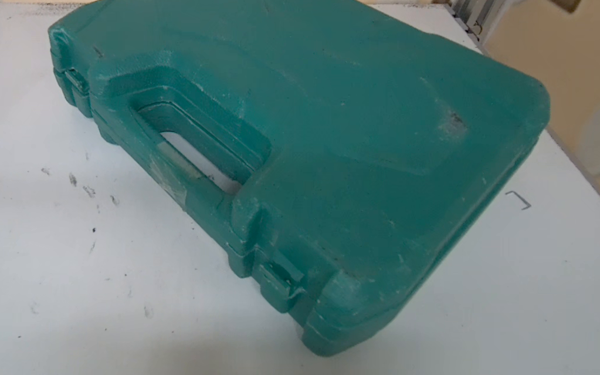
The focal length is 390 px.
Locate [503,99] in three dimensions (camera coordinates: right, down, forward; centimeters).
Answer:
(10.2, -4.2, 23.9)

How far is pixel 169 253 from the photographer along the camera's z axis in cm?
19.6

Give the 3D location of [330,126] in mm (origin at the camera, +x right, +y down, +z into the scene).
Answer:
(12, -27, 199)

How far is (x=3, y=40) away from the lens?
0.29 meters

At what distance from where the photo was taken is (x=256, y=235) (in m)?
0.17

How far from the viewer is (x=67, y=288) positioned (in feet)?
0.56

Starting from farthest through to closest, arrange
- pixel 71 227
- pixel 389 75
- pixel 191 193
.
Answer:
pixel 389 75
pixel 71 227
pixel 191 193

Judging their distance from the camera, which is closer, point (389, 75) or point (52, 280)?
point (52, 280)

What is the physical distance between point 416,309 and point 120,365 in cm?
14.4

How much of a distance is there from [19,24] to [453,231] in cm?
37.0

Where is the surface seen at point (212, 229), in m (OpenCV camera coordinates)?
(-0.041, 0.018, 0.175)

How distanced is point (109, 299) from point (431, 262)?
0.463 ft

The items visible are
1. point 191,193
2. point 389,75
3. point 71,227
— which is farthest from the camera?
point 389,75

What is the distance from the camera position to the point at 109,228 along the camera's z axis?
0.647ft

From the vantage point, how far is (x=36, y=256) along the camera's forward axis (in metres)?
0.18

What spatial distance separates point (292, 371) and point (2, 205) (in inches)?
6.99

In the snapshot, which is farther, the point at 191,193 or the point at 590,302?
the point at 590,302

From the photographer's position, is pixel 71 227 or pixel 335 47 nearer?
pixel 71 227

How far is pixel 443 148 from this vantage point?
20.2 cm

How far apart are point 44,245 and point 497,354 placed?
0.746ft

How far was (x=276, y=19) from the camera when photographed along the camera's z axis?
25.7 centimetres

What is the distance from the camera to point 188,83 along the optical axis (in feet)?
0.69

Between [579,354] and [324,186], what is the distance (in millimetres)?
146
